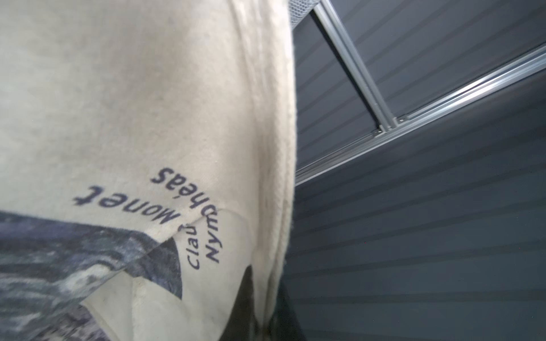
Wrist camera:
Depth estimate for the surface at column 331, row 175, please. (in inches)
about 26.1 inches
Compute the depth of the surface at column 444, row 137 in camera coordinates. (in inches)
about 18.1 inches
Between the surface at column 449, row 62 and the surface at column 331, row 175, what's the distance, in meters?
about 0.390 meters
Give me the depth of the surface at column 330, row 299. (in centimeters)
about 43.1 centimeters
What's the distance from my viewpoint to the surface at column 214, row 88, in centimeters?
about 6.1 centimeters
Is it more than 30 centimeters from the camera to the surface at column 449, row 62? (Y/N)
Y
